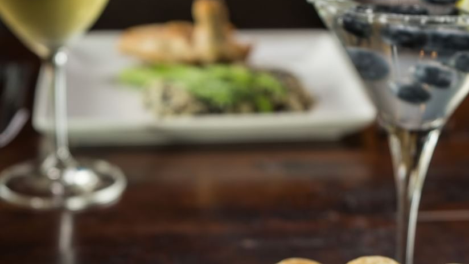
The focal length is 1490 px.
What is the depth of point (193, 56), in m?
1.298
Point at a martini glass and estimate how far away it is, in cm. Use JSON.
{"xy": [411, 58], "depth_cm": 77.5}
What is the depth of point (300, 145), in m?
1.130
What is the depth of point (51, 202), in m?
0.999
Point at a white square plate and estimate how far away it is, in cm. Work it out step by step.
Position in the image: (141, 127)
Opposite edges: (35, 102), (362, 90)
Span in the image = √((362 − 35)² + (102 − 90)²) = 327 px
Actual span ≈ 25.9 cm
Depth = focal length × actual span ÷ span in the image = 1490 × 25.9 ÷ 327 = 118.0 cm
